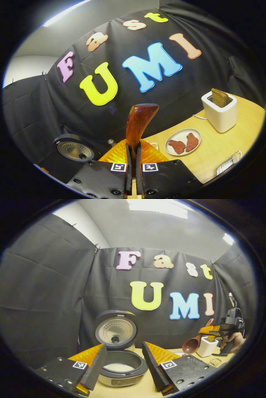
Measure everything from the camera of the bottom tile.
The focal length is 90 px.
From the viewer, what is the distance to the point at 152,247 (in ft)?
8.052

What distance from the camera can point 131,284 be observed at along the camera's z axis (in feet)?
3.236

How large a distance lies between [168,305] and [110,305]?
2.011ft

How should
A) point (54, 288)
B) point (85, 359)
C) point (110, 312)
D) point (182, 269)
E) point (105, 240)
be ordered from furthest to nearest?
1. point (105, 240)
2. point (182, 269)
3. point (54, 288)
4. point (110, 312)
5. point (85, 359)

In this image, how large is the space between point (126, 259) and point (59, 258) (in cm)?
85.0

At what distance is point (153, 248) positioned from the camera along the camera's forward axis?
1.161m

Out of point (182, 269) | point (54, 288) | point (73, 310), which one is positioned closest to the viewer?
point (54, 288)

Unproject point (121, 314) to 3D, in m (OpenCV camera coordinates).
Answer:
(-0.051, 0.081, 0.403)

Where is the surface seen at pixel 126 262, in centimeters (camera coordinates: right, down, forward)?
(-7.9, -55.2, 109.9)

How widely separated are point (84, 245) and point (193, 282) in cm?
158.6

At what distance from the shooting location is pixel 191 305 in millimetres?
866

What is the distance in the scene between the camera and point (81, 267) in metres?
0.914

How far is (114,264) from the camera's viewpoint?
1.096 metres

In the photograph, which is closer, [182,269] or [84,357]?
[84,357]

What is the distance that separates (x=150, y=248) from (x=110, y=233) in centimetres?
214.7

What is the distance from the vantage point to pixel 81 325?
860 millimetres

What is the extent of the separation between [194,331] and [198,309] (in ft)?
0.999

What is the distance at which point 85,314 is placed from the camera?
888 millimetres

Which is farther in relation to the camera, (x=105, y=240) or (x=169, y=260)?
(x=105, y=240)

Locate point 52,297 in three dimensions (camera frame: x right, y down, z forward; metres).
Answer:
(-0.688, -0.013, 0.529)

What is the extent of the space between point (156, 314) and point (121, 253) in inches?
41.82

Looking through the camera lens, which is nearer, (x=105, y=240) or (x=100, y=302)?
(x=100, y=302)

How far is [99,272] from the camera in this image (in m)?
1.050
